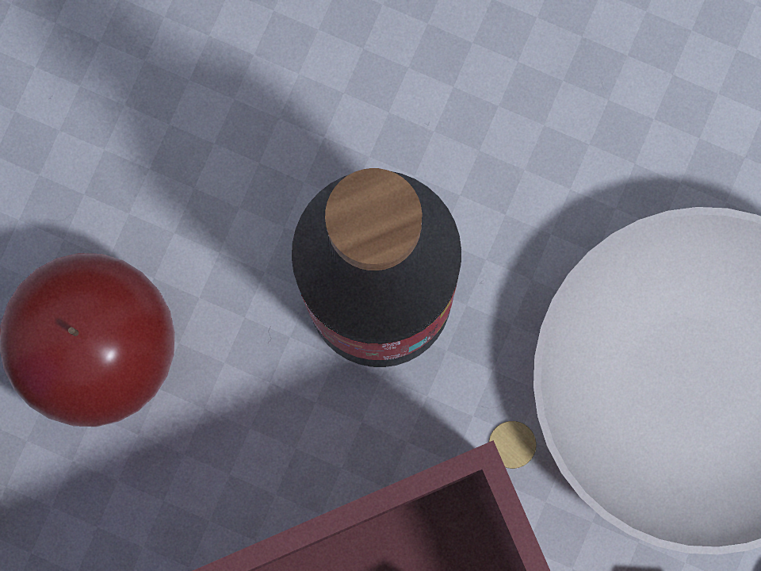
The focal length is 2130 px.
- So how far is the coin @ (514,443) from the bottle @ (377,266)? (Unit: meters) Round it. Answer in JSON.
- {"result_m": 0.23}
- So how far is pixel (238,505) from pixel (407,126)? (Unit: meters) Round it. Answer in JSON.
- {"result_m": 0.17}
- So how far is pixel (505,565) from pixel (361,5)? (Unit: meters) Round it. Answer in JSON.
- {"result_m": 0.24}
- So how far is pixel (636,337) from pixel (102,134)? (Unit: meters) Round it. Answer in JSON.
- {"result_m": 0.24}
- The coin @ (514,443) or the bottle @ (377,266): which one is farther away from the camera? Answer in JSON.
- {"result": "coin"}
